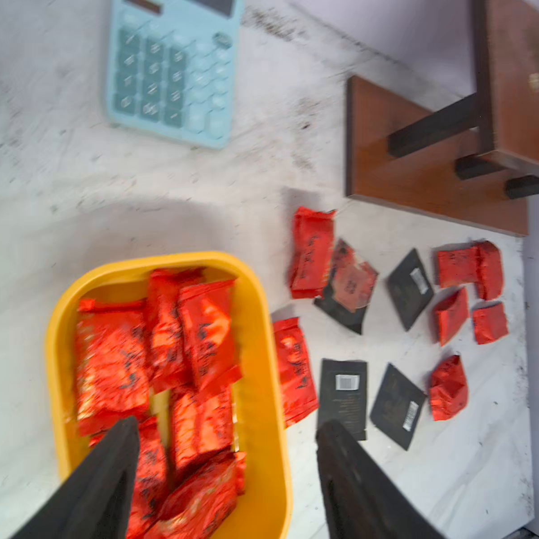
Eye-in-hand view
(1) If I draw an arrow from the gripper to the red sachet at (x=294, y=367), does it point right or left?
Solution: right
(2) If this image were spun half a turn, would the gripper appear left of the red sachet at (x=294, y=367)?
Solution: no
